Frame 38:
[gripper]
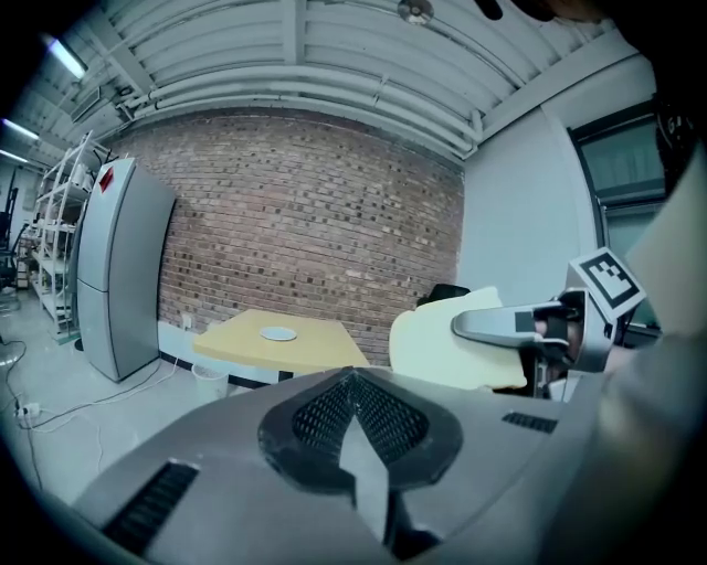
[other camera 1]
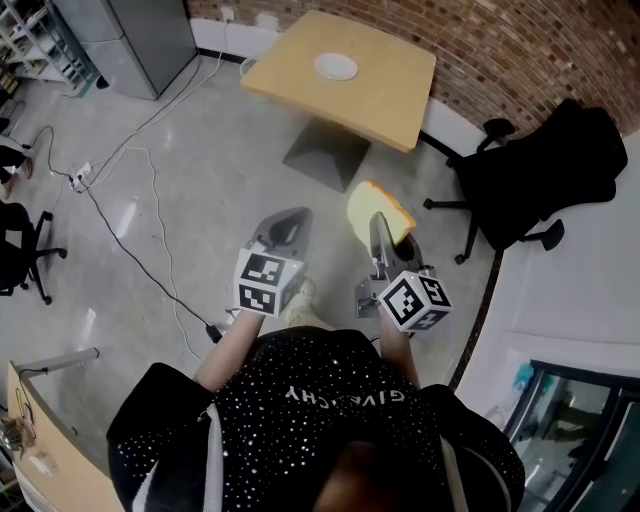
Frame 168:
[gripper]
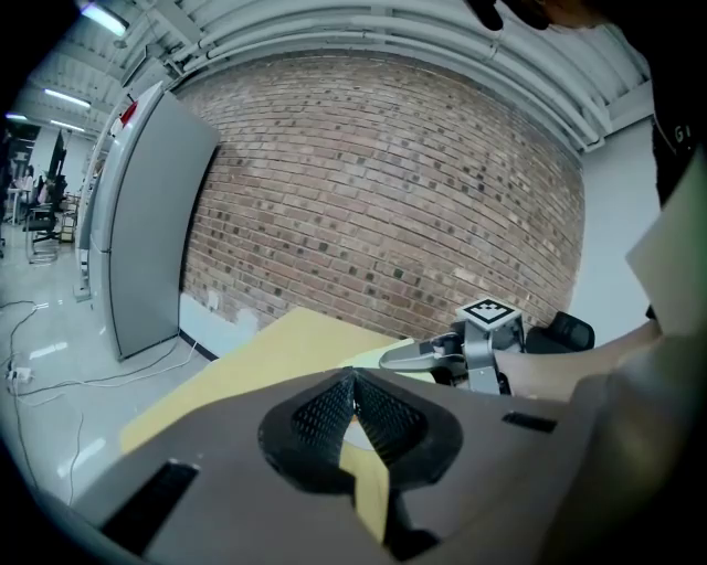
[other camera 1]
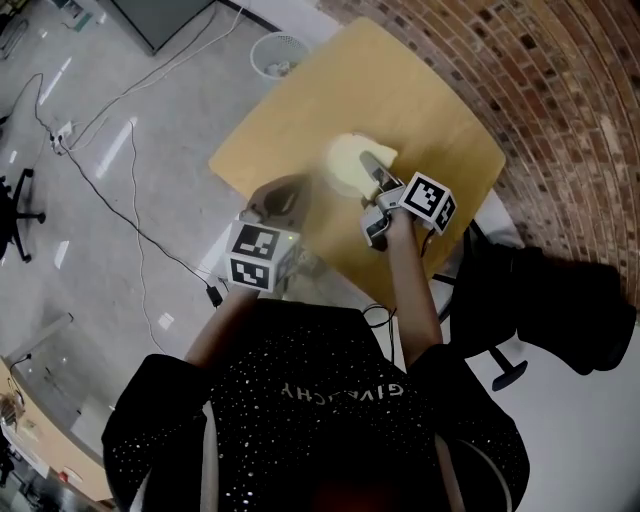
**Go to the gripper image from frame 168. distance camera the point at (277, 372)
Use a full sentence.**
The distance from the camera to the point at (277, 372) comes out to 0.28 m.

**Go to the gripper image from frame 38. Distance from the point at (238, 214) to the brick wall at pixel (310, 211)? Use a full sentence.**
The straight-line distance between the brick wall at pixel (310, 211) and the point at (238, 214) is 0.60 m.

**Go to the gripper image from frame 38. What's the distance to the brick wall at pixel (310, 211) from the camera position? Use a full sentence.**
In camera coordinates, the brick wall at pixel (310, 211) has a depth of 1.24 m.

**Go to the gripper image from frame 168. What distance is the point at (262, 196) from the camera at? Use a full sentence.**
Along the camera's viewing axis, the point at (262, 196) is 0.82 m out.

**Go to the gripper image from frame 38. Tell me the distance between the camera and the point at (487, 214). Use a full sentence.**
The distance between the lens and the point at (487, 214) is 1.26 m.

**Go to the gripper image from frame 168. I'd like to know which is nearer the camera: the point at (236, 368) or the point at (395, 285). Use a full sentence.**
Checking the point at (236, 368) against the point at (395, 285), the one with less depth is the point at (236, 368).

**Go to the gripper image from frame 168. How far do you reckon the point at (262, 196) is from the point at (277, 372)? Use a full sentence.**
The vector from the point at (262, 196) to the point at (277, 372) has a length of 0.93 m.

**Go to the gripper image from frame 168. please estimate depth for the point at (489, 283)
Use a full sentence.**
The scene depth at the point at (489, 283) is 0.75 m.

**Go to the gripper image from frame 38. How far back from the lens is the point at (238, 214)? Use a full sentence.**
Along the camera's viewing axis, the point at (238, 214) is 1.14 m out.

